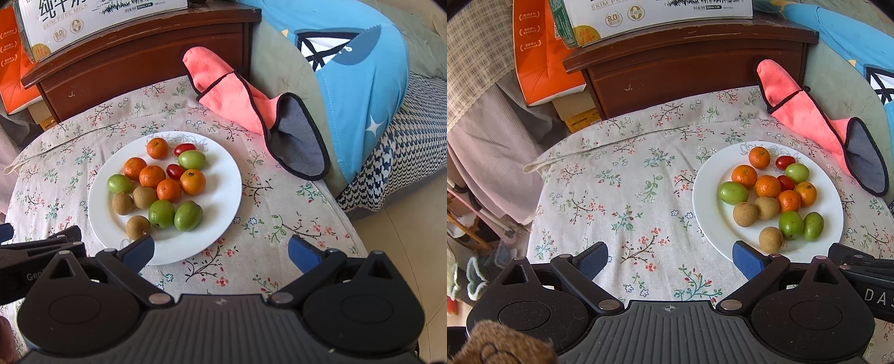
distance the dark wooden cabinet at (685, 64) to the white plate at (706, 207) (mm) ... 264
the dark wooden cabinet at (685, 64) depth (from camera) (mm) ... 329
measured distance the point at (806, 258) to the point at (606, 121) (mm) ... 396
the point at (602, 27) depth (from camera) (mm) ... 281
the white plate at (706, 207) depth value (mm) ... 249
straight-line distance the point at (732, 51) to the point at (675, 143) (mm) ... 211
